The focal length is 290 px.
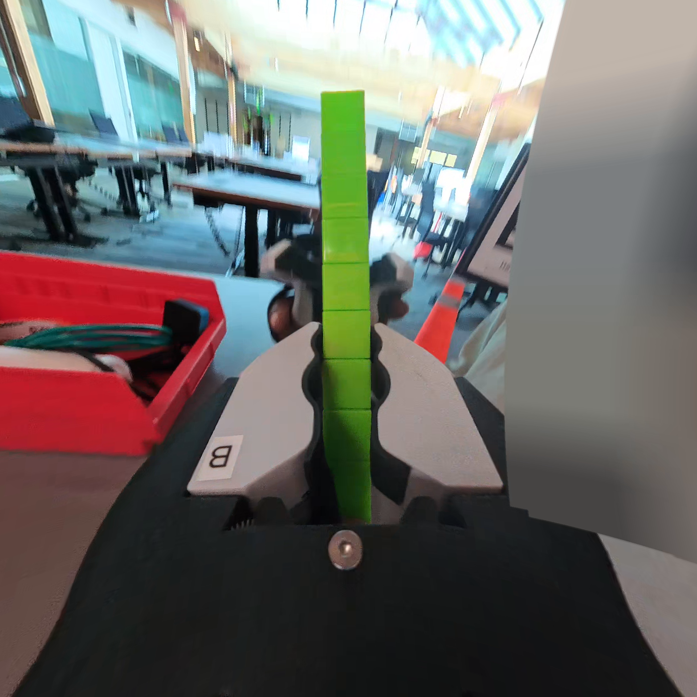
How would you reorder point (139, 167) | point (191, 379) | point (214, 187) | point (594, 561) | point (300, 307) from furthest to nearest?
point (139, 167), point (214, 187), point (191, 379), point (300, 307), point (594, 561)

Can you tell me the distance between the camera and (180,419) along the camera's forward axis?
0.313 metres

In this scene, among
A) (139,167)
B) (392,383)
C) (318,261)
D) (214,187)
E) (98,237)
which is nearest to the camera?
(392,383)

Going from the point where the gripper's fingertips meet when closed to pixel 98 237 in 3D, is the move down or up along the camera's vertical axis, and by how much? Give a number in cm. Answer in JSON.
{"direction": "up", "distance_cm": 104.1}

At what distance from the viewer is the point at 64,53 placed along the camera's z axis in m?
4.065

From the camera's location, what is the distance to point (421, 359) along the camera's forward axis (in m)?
0.101

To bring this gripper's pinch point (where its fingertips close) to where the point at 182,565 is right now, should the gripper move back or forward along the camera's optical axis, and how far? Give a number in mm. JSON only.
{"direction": "back", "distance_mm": 96}

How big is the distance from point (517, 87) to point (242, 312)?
666.6 cm

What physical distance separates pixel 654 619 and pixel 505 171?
20.519 feet

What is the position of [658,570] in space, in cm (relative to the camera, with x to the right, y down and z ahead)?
(12.9, 9.2, 12.1)

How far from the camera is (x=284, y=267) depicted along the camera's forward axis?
158 mm

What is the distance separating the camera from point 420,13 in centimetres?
444.9

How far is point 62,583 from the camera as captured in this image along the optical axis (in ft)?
0.612

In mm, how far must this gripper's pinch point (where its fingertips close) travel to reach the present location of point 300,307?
52

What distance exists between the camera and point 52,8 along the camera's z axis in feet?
12.798

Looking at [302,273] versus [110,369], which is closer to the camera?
[302,273]

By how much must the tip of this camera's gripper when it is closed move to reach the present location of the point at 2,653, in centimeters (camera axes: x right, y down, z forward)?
(-18.6, 17.5, 1.4)

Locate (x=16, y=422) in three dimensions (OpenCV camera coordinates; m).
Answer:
(-0.262, 0.058, 0.231)

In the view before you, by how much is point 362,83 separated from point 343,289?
6.632 metres

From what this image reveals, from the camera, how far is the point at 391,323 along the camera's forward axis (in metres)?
2.343

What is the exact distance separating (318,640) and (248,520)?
0.030m

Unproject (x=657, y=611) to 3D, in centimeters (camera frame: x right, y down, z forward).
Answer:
(12.4, 10.5, 11.7)

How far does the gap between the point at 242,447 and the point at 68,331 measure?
0.304 metres

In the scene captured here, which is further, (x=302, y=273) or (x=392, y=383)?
(x=302, y=273)

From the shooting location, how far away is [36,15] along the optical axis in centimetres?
376.6

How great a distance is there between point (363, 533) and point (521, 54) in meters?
7.090

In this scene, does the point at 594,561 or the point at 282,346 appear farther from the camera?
the point at 282,346
